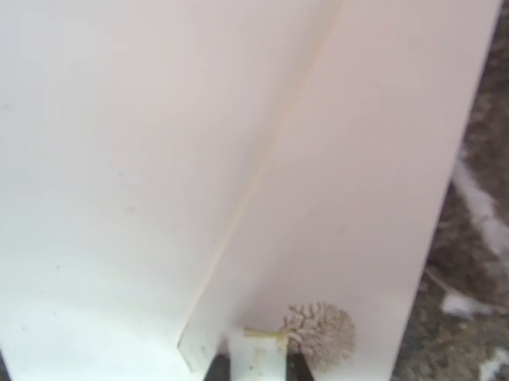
Please say distance from gripper finger tip until the small gold tree emblem seen at [321, 333]. (Unit: cm) Just the number. 2.0
